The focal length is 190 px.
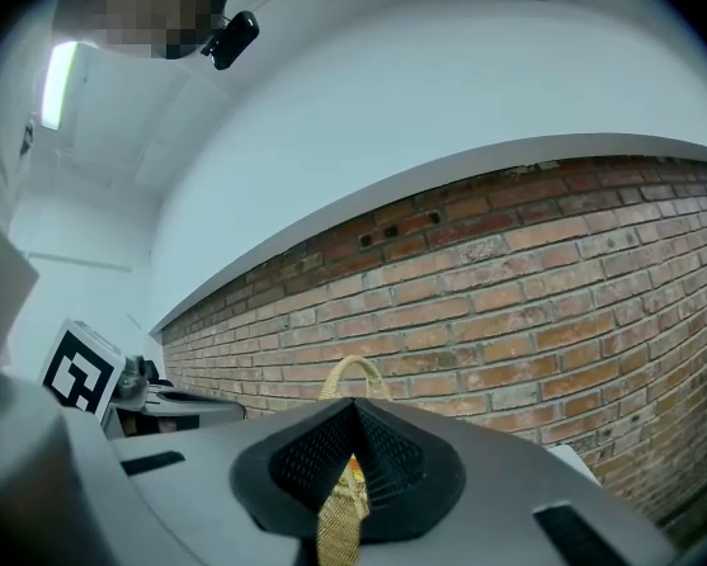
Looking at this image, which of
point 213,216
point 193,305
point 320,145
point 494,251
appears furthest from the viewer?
point 193,305

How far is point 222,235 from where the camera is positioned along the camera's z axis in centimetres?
66.6

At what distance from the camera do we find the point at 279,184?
0.542 meters

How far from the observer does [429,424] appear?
68mm

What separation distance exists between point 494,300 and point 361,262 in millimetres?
353

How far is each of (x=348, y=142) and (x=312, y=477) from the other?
0.597 m

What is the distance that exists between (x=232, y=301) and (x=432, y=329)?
838 mm

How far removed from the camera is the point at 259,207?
1.873 ft

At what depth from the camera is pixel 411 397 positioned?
41.2 centimetres

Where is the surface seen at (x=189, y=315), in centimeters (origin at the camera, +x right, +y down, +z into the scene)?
(-109.8, 19.1, 105.3)

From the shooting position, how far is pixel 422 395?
0.403 metres

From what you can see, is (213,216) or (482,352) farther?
(213,216)

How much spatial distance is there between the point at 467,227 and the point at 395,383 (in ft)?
1.412

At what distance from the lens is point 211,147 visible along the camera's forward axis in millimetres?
1033

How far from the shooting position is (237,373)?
28.54 inches

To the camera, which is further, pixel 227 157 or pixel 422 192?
pixel 227 157

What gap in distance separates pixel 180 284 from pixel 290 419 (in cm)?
120.9

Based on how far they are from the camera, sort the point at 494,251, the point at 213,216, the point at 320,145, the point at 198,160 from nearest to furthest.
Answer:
the point at 494,251 < the point at 320,145 < the point at 213,216 < the point at 198,160

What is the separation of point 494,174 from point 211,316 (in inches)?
52.00

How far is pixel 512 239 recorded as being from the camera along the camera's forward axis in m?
0.379

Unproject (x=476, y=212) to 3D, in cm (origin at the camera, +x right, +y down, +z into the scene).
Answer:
(30.6, -18.2, 42.6)

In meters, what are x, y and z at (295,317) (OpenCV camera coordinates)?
(-0.195, 0.114, 0.618)

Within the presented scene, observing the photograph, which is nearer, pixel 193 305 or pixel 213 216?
pixel 213 216
